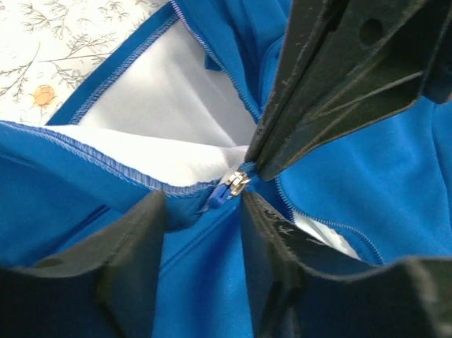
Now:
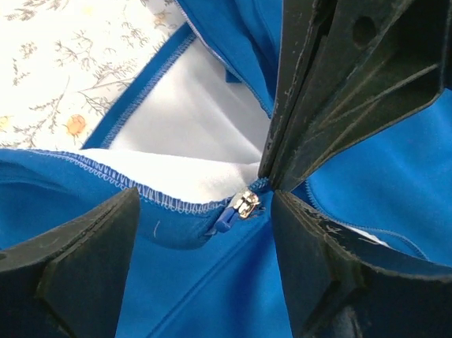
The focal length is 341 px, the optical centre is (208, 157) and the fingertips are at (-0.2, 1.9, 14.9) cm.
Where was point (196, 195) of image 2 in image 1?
[183, 177]
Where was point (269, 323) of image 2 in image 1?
[232, 310]
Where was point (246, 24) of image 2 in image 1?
[230, 13]
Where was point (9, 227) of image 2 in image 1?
out of view
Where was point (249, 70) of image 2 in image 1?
[230, 58]
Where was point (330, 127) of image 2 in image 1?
[319, 120]
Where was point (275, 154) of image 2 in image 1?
[265, 141]
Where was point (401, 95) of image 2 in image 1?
[384, 97]
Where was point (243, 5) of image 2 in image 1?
out of view
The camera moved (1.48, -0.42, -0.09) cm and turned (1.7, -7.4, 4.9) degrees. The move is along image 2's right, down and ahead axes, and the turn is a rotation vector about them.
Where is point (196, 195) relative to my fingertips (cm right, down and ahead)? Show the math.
Match in image 1: (183, 177)
Lens distortion: small
With the camera's turn undone = (183, 177) rotated by (-1.7, 7.4, -4.9) degrees = (229, 187)
Shift in x = 229 - 196 = 33 px
Pixels from centre = 229 - 208 = 21 px
Depth = (focal length × move right - pixels from centre × move ahead) / shift = (341 × 1.48 - 21 × (-0.09)) / 33 = (504.68 - (-1.89)) / 33 = 506.57 / 33 = 15.4 cm
Right of the camera = (x - centre x) × depth / focal length = (196 - 208) × 15.4 / 341 = -0.5 cm
Down from the camera = (y - centre y) × depth / focal length = (195 - 157) × 15.4 / 341 = 1.7 cm
Offset = (right, down, depth) - fingertips = (-0.5, 1.7, 15.4) - (-0.2, 1.9, 14.9) = (-0.3, -0.2, 0.5) cm
Between the fingers? yes
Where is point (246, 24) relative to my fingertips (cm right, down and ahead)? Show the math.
Match in image 1: (230, 13)
Lens distortion: small
With the camera's turn undone = (230, 13) rotated by (-1.7, 7.4, -4.9) degrees = (262, 20)
Shift in x = 262 - 246 = 16 px
Pixels from centre = 262 - 208 = 54 px
Depth = (focal length × move right - pixels from centre × move ahead) / shift = (341 × 1.48 - 54 × (-0.09)) / 16 = (504.68 - (-4.86)) / 16 = 509.54 / 16 = 31.8 cm
Right of the camera = (x - centre x) × depth / focal length = (246 - 208) × 31.8 / 341 = 3.5 cm
Down from the camera = (y - centre y) × depth / focal length = (24 - 157) × 31.8 / 341 = -12.4 cm
Offset = (right, down, depth) - fingertips = (3.5, -12.4, 31.8) - (-0.2, 1.9, 14.9) = (3.7, -14.3, 16.9) cm
Between the fingers? no
